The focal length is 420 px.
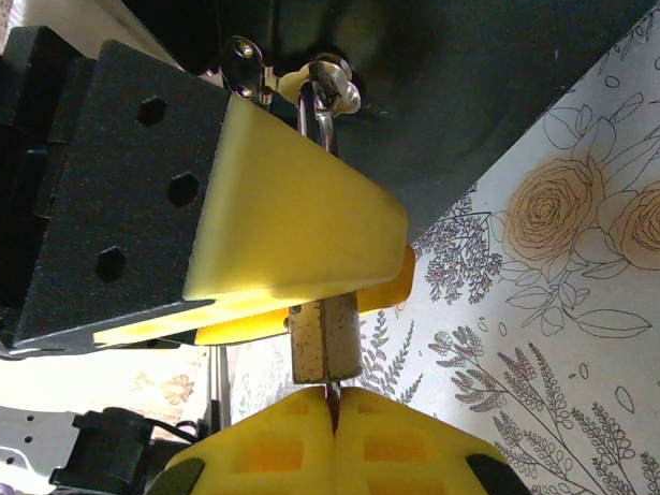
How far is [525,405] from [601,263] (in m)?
0.051

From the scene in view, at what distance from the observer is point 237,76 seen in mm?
123

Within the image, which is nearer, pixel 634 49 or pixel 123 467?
pixel 634 49

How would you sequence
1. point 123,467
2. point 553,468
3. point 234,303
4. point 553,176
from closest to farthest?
point 234,303 → point 553,468 → point 553,176 → point 123,467

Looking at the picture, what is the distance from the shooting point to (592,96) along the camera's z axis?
150 mm

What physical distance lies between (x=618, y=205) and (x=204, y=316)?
4.92 inches

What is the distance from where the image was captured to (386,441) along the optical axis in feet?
0.233

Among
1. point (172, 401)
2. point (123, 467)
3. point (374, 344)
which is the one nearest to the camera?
point (374, 344)

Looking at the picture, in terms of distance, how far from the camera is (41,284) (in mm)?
72

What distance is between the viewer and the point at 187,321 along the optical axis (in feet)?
0.263

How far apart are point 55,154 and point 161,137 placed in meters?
0.031

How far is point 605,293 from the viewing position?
4.81 inches

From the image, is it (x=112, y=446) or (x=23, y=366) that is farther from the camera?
(x=23, y=366)

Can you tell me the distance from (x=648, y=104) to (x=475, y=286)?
0.084 metres

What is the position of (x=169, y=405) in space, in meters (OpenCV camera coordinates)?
(-0.297, 0.291, 0.767)

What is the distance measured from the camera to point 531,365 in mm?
137

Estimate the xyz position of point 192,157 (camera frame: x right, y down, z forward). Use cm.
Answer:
(-2.3, -1.5, 6.9)

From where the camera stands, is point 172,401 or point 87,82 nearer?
point 87,82

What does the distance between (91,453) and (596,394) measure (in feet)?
1.408

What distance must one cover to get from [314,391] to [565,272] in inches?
3.84

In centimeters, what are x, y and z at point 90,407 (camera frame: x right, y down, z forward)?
(-41.6, 27.8, 71.9)

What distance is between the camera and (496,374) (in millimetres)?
149

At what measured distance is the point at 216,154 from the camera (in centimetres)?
6.8
